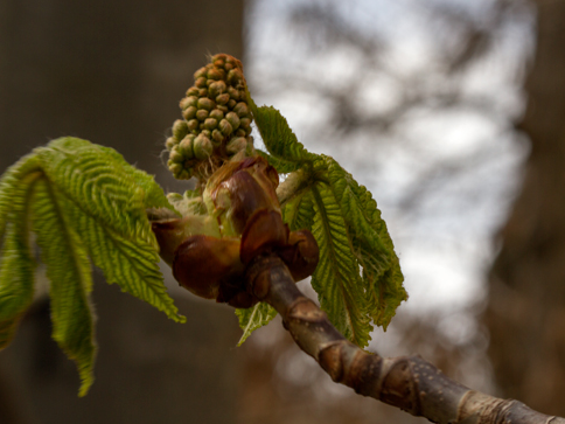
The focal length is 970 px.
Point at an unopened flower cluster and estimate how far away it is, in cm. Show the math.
Location: (210, 120)
Edges: (188, 178), (234, 57)
Span in pixels = sqrt((234 - 188)^2 + (178 - 57)^2) = 129 px
Real span: about 2.9 cm
Distance = focal length * real span / span in pixels = 970 * 2.9 / 129 = 21.8 cm
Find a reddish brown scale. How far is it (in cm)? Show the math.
Location: (207, 264)
Edges: (174, 276), (238, 252)
Span in pixels = sqrt((238 - 174)^2 + (276 - 252)^2) = 68 px
Real span: about 1.4 cm
Distance = focal length * real span / span in pixels = 970 * 1.4 / 68 = 20.0 cm
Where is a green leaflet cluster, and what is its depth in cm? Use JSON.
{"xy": [68, 243], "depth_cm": 22.5}
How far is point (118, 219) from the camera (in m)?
0.21
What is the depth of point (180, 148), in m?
0.22
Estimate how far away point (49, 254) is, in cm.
22.5
